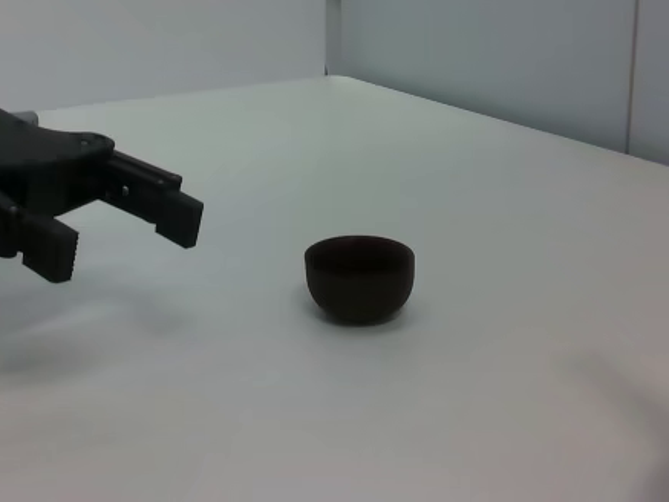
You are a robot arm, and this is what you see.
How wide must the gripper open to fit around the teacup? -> about 0.049m
